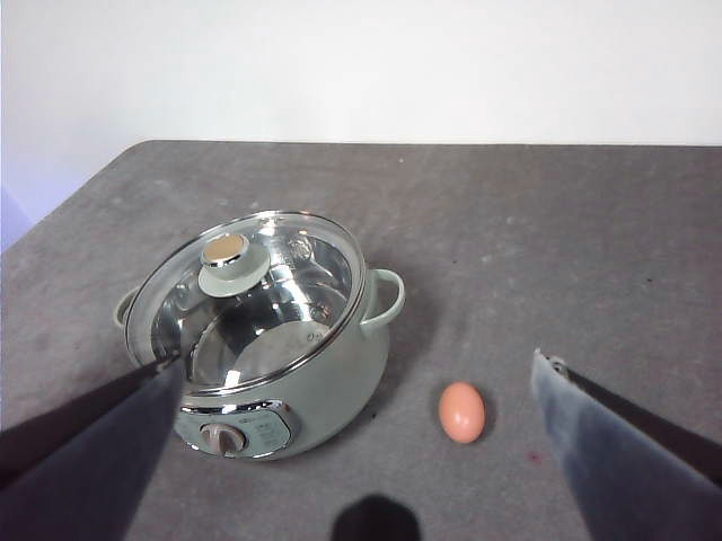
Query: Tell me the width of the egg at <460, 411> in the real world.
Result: 4.5 cm
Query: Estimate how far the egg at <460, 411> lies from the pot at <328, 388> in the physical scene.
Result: 12.4 cm
